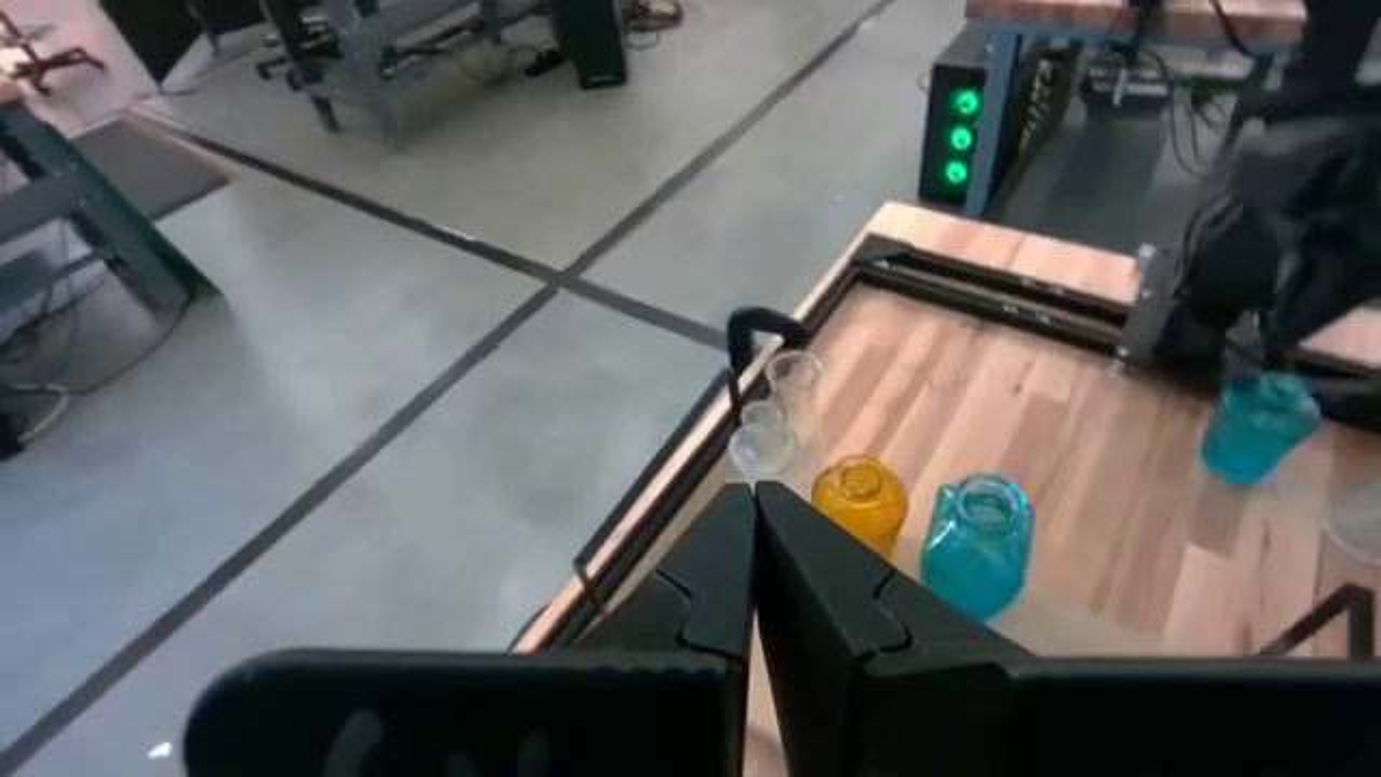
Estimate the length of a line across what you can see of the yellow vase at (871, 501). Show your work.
Real size ~ 6.8 cm
Opposite edges: (827, 469), (901, 524)
Apparent size = sqrt((901 - 827)**2 + (524 - 469)**2) = 92 px
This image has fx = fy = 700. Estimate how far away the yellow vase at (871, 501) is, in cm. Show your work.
Distance = focal length * real size / apparent size = 700 * 6.8 / 92 = 51.7 cm
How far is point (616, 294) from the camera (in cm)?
235.4
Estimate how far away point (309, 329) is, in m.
2.416
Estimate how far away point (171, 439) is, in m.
2.100
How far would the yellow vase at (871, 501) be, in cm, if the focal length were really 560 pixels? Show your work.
Distance = focal length * real size / apparent size = 560 * 6.8 / 92 = 41.4 cm
